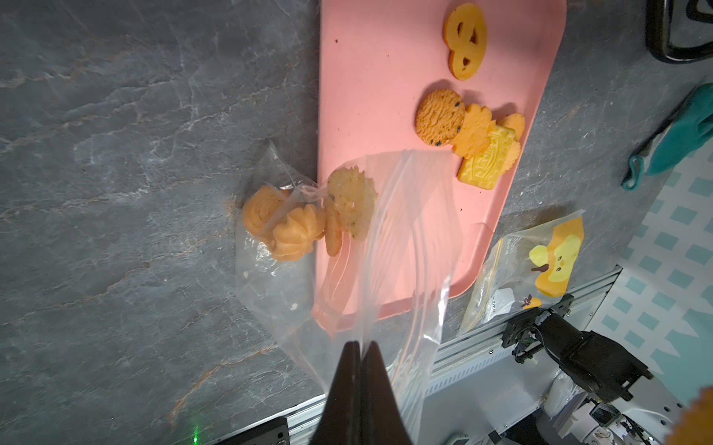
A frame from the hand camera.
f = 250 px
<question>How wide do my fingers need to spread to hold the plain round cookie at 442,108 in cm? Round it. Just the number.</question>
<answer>4</answer>
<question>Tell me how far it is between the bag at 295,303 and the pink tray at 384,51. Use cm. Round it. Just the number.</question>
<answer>21</answer>
